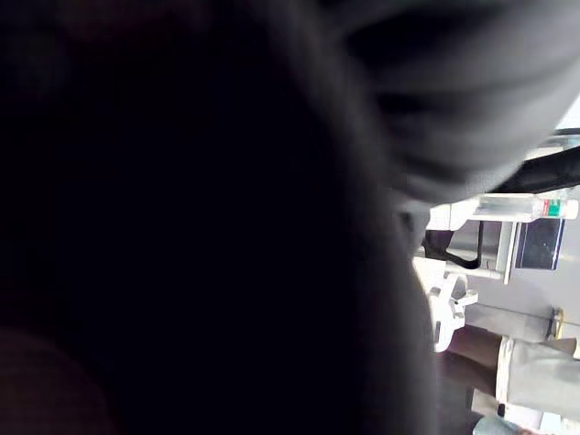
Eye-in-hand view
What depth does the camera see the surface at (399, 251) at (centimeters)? about 7.0 centimeters
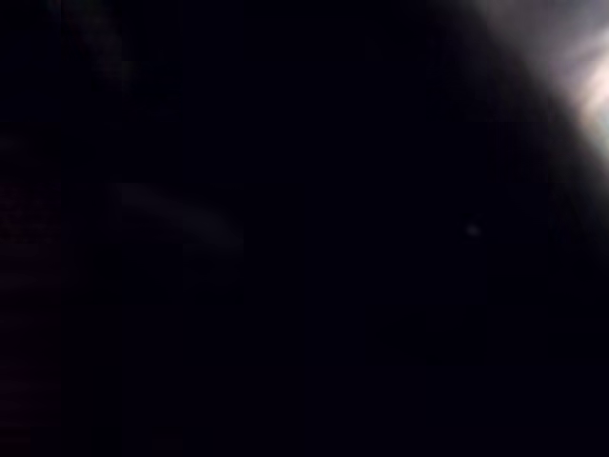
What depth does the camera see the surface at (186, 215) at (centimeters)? about 6.6 centimeters
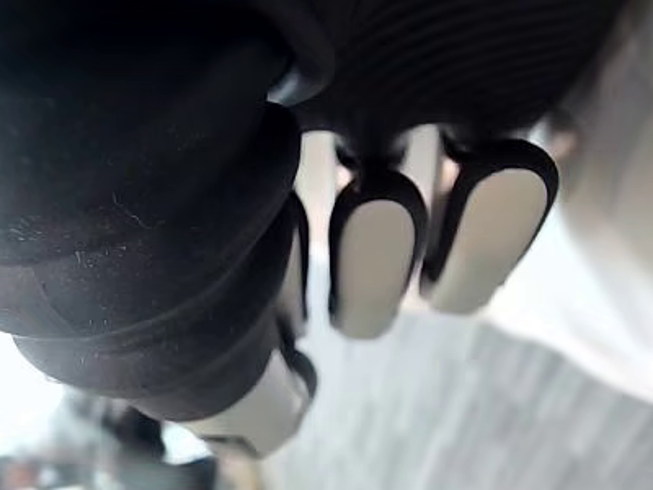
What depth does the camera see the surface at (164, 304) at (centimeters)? about 5.9 centimeters
